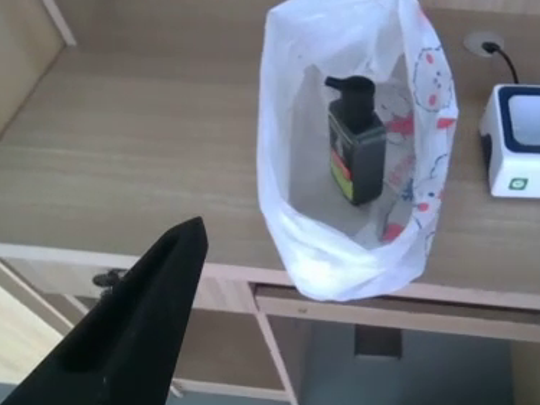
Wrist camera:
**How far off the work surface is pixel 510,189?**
1.6 cm

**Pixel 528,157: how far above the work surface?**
5.5 cm

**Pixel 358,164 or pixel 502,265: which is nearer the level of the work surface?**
Pixel 502,265

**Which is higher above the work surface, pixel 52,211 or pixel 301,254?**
Pixel 301,254

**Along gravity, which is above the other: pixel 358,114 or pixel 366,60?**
Pixel 358,114

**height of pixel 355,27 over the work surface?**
7.8 cm

